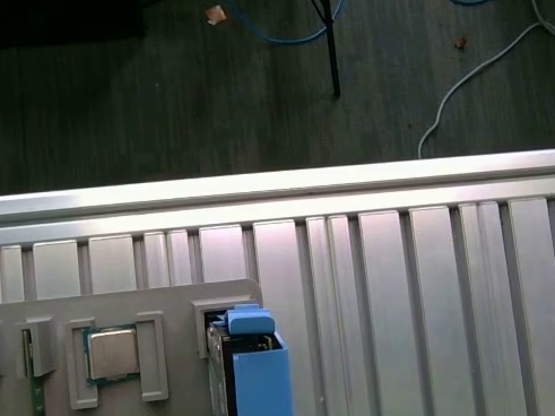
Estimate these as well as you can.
the small square silver chip width = 3.1 centimetres
